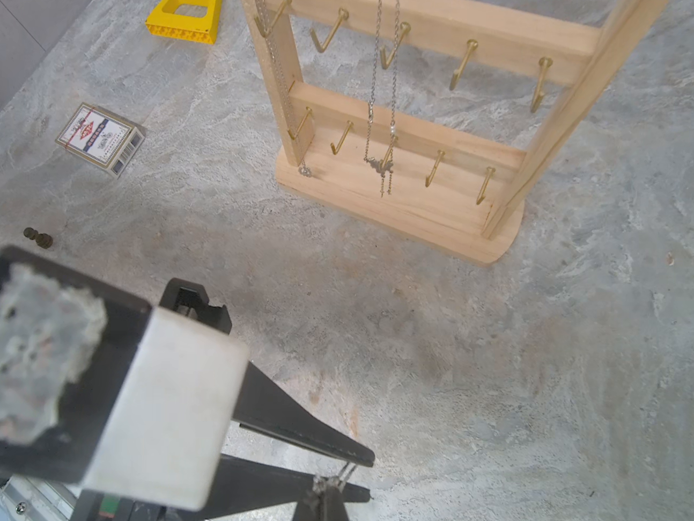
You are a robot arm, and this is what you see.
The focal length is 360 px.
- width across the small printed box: 6 centimetres
